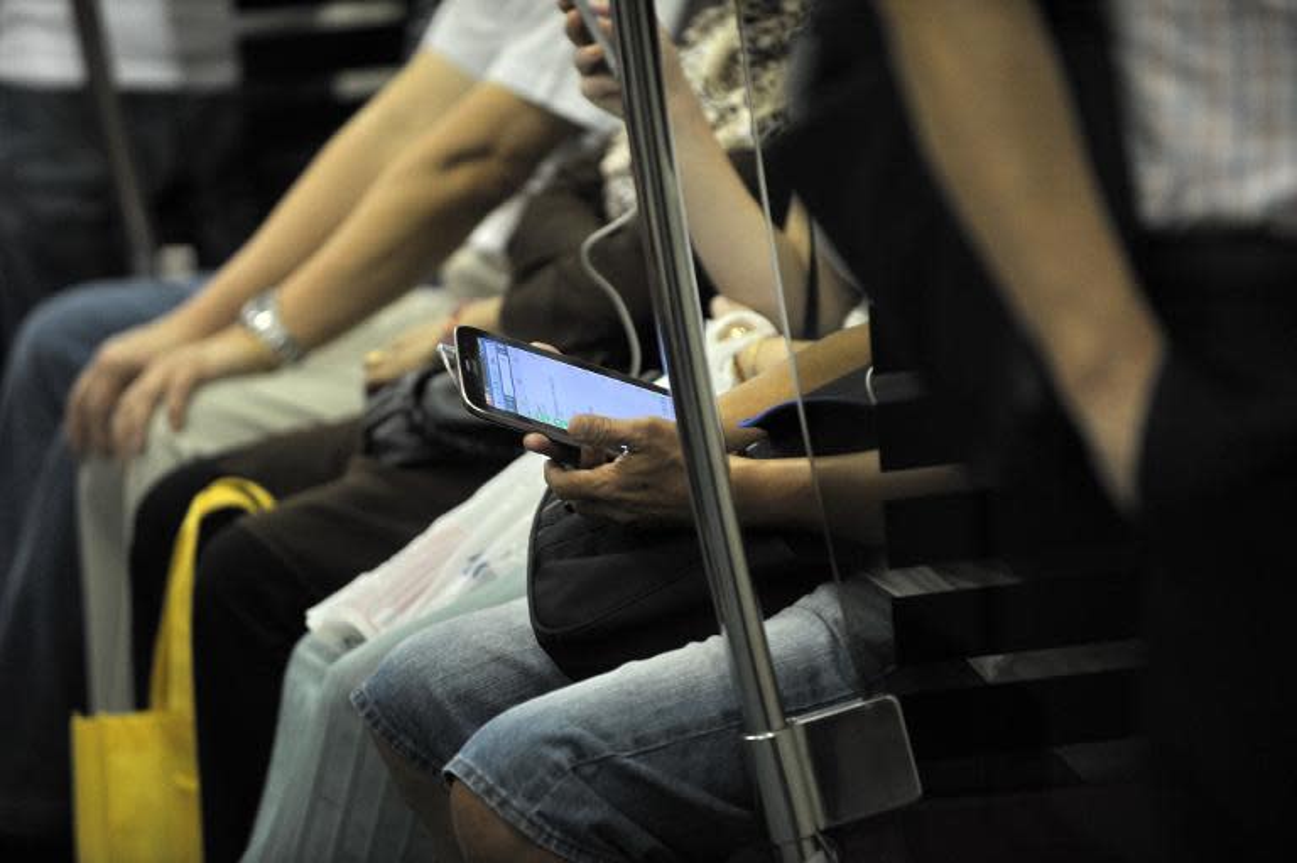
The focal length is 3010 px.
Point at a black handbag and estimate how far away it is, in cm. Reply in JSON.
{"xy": [662, 568], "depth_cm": 211.6}
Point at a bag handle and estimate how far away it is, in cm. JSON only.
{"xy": [183, 593], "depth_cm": 272.2}
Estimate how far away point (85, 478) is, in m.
3.09
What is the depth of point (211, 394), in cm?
307.6
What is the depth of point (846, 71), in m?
1.74
